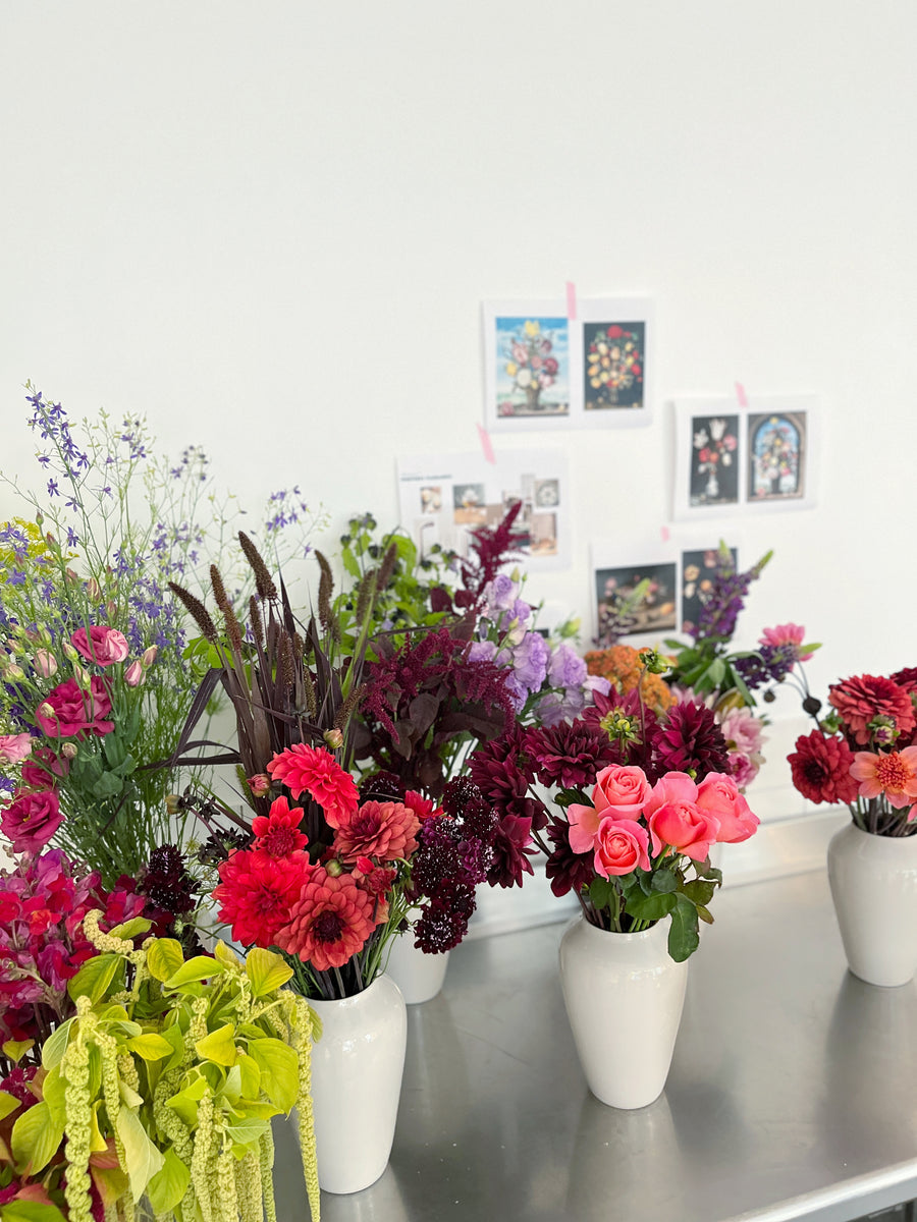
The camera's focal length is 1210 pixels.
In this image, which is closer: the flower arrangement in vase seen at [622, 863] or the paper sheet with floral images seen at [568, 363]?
The flower arrangement in vase is nearer the lens.
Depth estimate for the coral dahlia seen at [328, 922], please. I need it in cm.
Its depth is about 115.7 centimeters.
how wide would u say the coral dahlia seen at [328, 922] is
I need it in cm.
Something like 9.1 centimeters.
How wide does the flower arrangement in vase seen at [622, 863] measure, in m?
roughly 0.274 meters
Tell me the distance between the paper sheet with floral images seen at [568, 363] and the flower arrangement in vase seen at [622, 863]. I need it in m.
About 0.867 meters.
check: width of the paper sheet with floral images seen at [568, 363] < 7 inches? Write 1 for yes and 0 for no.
0
